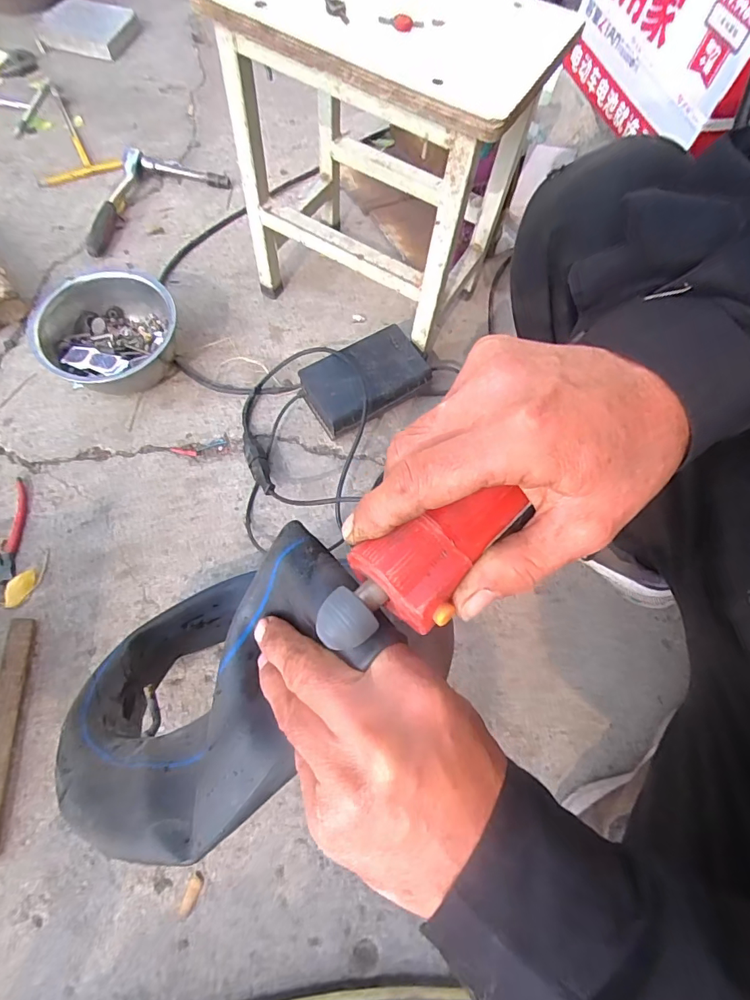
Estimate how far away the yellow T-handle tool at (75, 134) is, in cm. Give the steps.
Edges: (51, 83), (51, 187)
Real span across the view ≈ 18.5 cm
Span in pixels = 187 - 83 = 104 px
Focal length ≈ 470 px
Distance from the camera = focal length * real span / span in pixels = 470 * 18.5 / 104 = 83.6 cm
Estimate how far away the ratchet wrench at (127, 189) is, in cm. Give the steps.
Edges: (86, 250), (227, 176)
Real span across the view ≈ 26.6 cm
Span in pixels = sqrt((227 - 86)^2 + (250 - 176)^2) = 159 px
Distance from the camera = focal length * real span / span in pixels = 470 * 26.6 / 159 = 78.6 cm
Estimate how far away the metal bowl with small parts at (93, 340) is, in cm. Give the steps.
Edges: (27, 332), (176, 332)
Real span across the view ≈ 20.1 cm
Span in pixels = 176 - 27 = 149 px
Distance from the camera = focal length * real span / span in pixels = 470 * 20.1 / 149 = 63.4 cm
